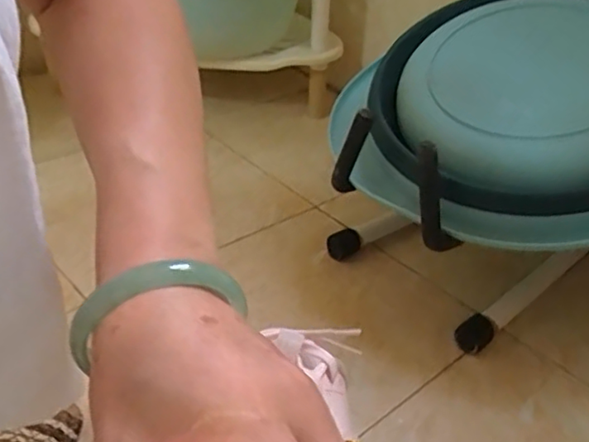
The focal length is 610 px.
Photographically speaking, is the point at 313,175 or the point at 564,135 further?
the point at 313,175

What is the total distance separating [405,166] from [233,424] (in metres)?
0.408

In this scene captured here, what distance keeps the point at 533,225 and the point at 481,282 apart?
192 millimetres

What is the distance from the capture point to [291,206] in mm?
827

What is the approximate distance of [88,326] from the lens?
9.54 inches

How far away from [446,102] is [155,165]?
364mm

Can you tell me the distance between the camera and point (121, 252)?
0.255m

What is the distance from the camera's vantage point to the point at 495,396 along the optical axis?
54.5cm

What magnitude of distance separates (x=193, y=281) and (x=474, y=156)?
36.2cm

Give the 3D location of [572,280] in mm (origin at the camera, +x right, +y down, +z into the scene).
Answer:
(345, 73, 704)

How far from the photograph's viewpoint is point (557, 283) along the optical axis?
68.7 cm

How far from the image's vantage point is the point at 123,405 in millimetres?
211

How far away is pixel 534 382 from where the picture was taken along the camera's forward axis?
0.561 m

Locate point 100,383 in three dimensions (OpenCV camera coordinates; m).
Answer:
(-0.065, 0.056, 0.222)

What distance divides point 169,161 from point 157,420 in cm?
12.4

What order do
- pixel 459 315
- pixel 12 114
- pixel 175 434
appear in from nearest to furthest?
pixel 175 434
pixel 12 114
pixel 459 315

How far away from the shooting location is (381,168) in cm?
58.8

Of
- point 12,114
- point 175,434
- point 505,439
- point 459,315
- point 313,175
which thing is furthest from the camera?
point 313,175

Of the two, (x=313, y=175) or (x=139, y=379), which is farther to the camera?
(x=313, y=175)

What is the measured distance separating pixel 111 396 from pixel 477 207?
0.378m

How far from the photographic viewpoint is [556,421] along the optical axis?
51.8 centimetres

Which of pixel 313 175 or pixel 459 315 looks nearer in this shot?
pixel 459 315

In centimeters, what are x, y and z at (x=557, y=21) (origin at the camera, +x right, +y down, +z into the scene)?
(28.1, -21.4, 61.7)
